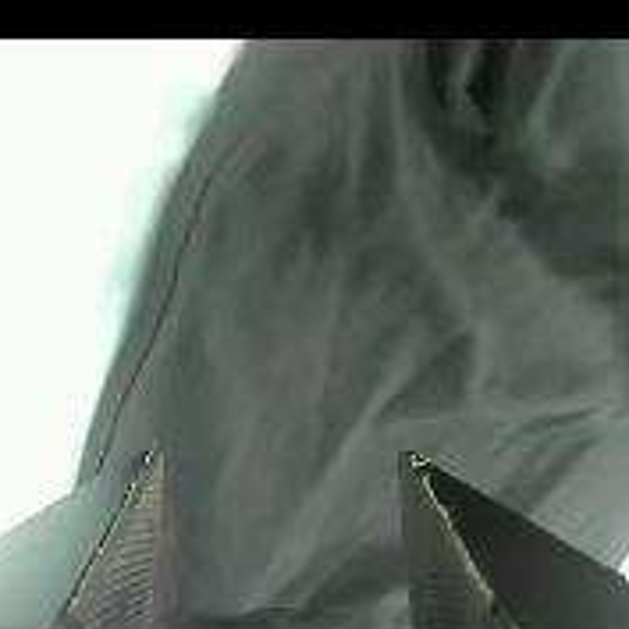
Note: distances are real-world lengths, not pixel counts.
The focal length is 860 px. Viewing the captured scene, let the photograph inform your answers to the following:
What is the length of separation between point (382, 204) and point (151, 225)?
8.3 cm

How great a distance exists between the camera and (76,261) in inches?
7.94

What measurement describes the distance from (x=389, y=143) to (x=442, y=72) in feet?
0.086

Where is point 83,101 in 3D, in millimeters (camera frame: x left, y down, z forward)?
(50, -46, 187)

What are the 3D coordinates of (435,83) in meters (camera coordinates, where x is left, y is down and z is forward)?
(-0.036, -0.068, 0.257)

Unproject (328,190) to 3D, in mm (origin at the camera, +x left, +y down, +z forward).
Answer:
(-4, -36, 249)

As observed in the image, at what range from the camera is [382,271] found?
0.281 metres

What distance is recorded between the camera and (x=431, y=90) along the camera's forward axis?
0.257m

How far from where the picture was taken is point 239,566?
11.66 inches

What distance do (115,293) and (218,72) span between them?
2.34 inches

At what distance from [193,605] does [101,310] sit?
0.126m

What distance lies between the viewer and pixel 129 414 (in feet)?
0.766

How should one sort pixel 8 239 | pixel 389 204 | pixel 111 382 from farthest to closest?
pixel 389 204 → pixel 111 382 → pixel 8 239

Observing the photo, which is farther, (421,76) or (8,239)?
(421,76)

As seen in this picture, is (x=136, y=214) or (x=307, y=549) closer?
(x=136, y=214)

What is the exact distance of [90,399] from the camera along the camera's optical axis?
0.728 feet

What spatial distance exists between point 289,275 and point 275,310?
0.038ft

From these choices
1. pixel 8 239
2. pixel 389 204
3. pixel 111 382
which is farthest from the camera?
pixel 389 204

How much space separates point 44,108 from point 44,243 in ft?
0.100

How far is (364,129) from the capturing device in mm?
247

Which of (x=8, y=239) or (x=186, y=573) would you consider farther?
(x=186, y=573)

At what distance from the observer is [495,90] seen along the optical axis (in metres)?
0.277

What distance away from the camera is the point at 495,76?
0.273m
